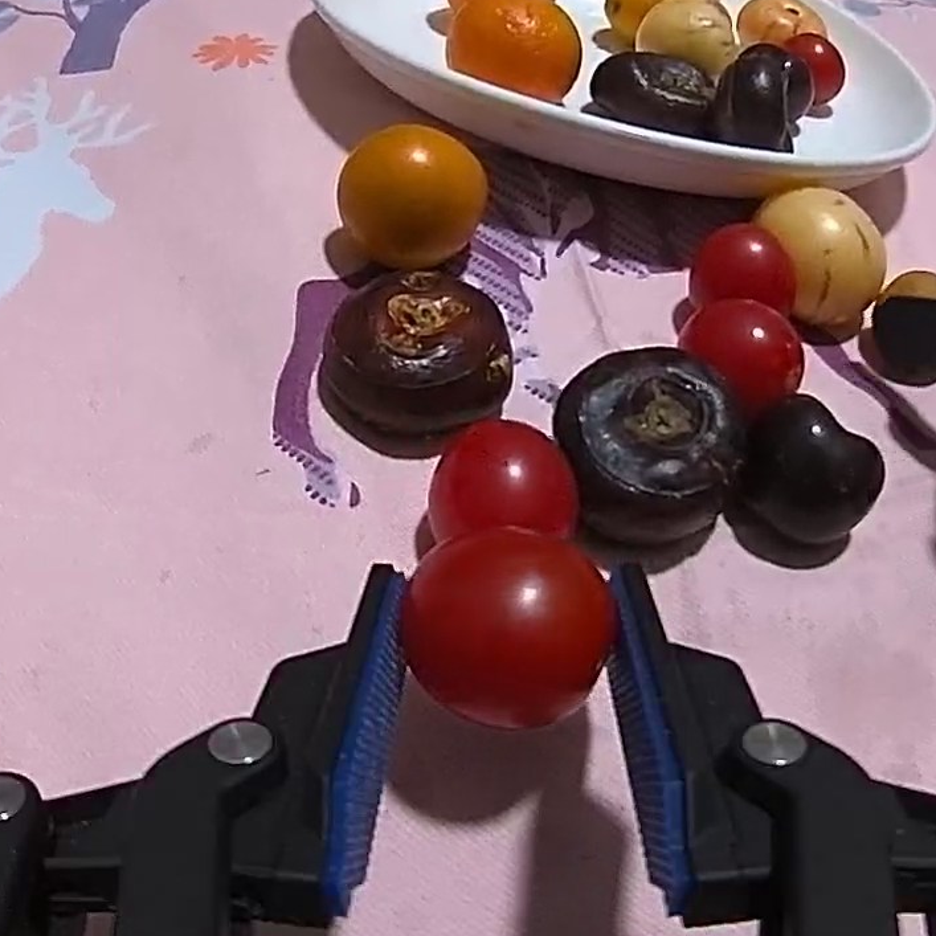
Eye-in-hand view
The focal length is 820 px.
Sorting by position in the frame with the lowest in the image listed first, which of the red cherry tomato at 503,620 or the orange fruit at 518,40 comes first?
the red cherry tomato
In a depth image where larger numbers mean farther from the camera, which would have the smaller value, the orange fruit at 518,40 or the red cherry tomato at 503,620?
the red cherry tomato
